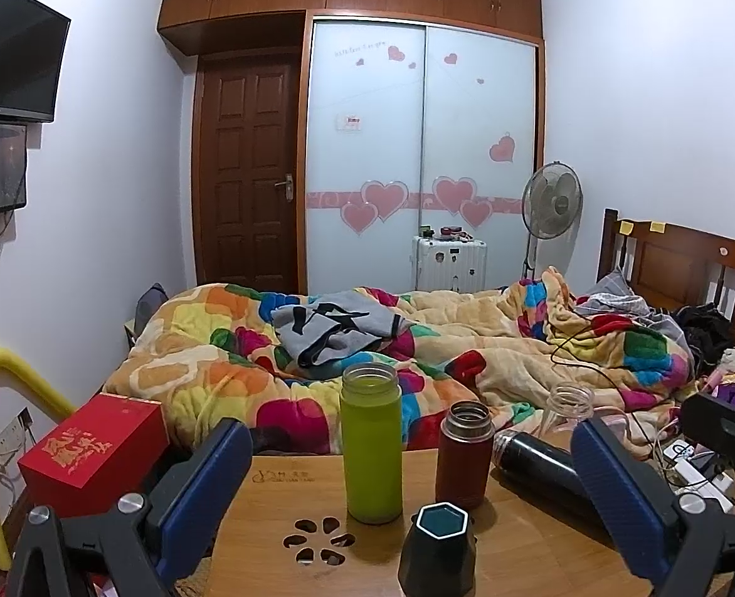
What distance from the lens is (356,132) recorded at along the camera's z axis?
221.6cm

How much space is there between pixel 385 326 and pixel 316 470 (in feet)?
1.880

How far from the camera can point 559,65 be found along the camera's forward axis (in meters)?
1.939

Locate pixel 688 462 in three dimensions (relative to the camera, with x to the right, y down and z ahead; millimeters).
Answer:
(696, 362, 569)

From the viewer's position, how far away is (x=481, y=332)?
114.8cm

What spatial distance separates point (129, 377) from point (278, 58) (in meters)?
2.730

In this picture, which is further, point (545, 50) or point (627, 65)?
point (545, 50)

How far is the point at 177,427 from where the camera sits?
0.645 metres

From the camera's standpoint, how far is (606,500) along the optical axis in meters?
0.081

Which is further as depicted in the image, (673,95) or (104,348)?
(104,348)

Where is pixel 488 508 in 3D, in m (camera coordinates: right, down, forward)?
(0.140, 0.254, 0.398)

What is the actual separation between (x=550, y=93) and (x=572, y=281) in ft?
4.245

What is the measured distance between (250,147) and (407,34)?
4.626ft

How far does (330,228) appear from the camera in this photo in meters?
2.365

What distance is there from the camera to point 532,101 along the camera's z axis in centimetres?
220.4

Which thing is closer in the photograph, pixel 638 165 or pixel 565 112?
pixel 638 165

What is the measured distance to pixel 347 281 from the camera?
2460mm

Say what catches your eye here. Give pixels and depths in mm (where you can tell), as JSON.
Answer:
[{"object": "green bottle", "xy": [372, 443], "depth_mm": 357}, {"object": "bed", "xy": [475, 346]}, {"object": "brown flask", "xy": [464, 456], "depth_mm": 375}, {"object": "dark hexagonal cup", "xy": [439, 556], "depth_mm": 265}]
